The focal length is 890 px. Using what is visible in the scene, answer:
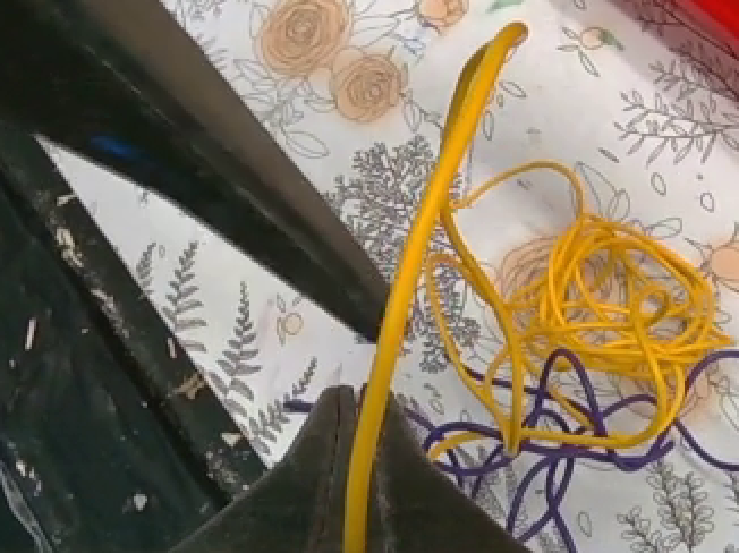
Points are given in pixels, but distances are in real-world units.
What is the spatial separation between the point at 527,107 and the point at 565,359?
0.087m

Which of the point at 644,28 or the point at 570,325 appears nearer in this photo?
the point at 570,325

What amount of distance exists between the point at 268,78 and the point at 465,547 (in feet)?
0.947

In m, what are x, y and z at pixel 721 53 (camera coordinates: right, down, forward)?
(0.110, -0.069, 0.277)

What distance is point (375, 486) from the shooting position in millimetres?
98

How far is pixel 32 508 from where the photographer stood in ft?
1.111

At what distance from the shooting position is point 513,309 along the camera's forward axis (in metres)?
0.280

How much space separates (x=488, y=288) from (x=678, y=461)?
0.077 meters

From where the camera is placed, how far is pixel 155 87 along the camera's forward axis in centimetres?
8.6

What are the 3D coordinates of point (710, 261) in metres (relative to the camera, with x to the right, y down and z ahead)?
(0.100, -0.004, 0.261)

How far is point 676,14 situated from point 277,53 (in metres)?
0.148

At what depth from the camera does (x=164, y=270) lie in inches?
13.43

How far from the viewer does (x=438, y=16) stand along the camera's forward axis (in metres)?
0.323

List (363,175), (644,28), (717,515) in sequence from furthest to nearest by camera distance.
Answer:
(363,175)
(644,28)
(717,515)

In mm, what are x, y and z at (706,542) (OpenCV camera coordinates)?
(92, 73, 241)

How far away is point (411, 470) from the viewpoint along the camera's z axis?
102mm

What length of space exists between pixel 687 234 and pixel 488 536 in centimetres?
20.3

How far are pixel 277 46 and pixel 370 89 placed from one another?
0.158ft

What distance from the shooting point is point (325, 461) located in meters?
0.106

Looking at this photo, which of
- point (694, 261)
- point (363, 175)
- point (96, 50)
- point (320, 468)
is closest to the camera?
point (96, 50)

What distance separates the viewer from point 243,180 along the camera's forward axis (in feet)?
0.310

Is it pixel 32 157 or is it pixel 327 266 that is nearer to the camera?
pixel 327 266

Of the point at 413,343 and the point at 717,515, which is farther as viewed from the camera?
the point at 413,343
